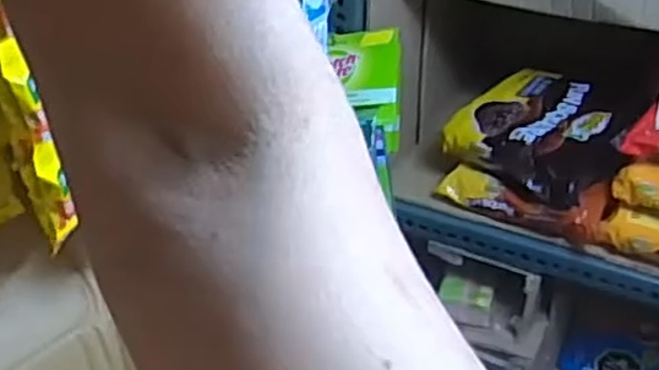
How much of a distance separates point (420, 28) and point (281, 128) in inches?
32.63

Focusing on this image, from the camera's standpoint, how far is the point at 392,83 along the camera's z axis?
84.1 cm

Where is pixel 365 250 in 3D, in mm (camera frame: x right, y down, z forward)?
(8, 15, 177)

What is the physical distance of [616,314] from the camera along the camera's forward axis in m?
1.135

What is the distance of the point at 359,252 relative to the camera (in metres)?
0.176

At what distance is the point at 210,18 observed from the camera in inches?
7.29

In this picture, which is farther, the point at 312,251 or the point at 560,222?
the point at 560,222

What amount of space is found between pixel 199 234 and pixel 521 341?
0.896 m

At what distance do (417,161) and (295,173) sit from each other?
91.4cm

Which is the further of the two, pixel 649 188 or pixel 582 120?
pixel 582 120

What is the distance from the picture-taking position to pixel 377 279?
0.174 metres

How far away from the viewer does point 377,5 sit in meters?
0.884

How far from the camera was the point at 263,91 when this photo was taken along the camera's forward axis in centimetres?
18.6

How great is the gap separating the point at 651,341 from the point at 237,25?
1.096 meters

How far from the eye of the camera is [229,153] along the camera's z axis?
0.184 metres

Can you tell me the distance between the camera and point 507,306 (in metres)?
1.059

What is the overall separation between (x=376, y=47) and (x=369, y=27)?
0.043 m

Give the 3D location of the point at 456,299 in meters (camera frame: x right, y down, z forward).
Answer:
(0.165, 0.148, 1.019)

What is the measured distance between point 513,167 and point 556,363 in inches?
17.48

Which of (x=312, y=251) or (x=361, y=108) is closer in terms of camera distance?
(x=312, y=251)

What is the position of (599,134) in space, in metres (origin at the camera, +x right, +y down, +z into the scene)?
(0.304, -0.057, 0.874)

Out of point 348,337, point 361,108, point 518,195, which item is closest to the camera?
point 348,337

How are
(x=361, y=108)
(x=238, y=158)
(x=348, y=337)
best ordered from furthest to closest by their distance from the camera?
(x=361, y=108) → (x=238, y=158) → (x=348, y=337)
